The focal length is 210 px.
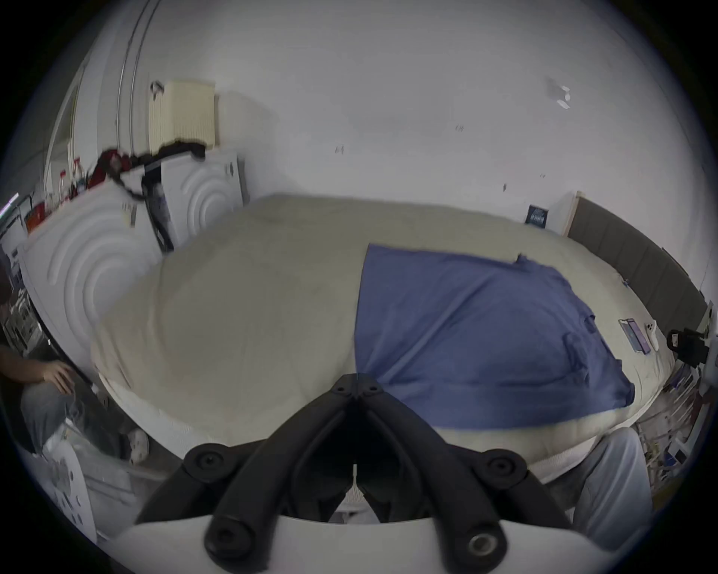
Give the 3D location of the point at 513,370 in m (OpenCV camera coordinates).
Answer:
(0.239, 0.129, 0.256)

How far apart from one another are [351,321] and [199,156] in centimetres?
98.6

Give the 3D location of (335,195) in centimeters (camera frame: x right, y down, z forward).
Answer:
(-13.9, -53.6, 114.7)

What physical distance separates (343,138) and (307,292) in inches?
38.61

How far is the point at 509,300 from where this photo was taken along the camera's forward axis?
1.267 ft

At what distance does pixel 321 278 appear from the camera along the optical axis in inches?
16.90

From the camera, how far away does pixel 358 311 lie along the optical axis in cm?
35.8

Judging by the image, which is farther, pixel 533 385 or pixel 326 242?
pixel 326 242

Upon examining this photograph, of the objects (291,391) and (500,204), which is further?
(500,204)

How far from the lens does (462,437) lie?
0.195m

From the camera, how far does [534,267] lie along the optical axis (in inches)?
18.71

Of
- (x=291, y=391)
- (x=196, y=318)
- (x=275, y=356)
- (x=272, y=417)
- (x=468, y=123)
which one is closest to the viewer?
(x=272, y=417)

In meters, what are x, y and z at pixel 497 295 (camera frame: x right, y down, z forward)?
(0.296, 0.017, 0.395)

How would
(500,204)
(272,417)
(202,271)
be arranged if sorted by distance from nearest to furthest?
(272,417), (202,271), (500,204)

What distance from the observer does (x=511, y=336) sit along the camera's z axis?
312mm

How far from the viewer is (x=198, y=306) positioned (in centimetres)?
35.0

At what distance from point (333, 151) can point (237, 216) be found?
24.56 inches

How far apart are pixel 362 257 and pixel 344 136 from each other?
863 millimetres

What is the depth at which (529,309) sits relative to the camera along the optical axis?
0.363m

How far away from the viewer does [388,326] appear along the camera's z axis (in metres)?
0.333

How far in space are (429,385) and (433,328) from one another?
102mm

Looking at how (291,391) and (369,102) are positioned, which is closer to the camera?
(291,391)

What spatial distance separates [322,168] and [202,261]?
0.863 m
